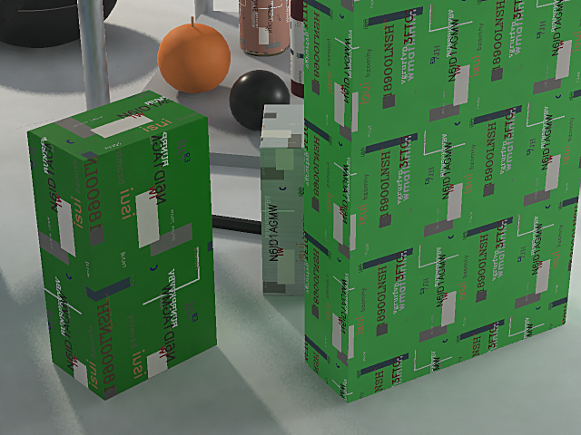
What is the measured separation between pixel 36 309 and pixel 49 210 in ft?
0.514

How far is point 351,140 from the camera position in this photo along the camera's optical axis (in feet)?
2.642

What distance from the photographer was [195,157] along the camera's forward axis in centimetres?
88.1

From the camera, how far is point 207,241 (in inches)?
36.07

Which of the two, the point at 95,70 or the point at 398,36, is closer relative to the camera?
the point at 398,36

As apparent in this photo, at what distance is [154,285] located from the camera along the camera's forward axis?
0.896 metres

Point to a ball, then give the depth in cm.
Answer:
(256, 96), 121.6 cm

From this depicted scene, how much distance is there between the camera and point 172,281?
2.973 feet

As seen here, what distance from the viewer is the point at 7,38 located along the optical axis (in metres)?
1.441

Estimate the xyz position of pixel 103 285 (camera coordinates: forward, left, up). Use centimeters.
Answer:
(86.4, 12.1, -4.3)

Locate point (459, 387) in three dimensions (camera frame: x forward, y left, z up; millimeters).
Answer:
(914, -115, -116)

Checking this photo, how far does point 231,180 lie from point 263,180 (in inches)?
8.69

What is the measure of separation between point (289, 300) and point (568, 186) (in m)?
0.229

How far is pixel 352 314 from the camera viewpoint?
86.6 cm

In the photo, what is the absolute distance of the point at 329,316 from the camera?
2.914ft

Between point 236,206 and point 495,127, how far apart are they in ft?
1.116

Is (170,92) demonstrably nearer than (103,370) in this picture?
No

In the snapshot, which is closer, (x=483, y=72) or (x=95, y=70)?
(x=483, y=72)
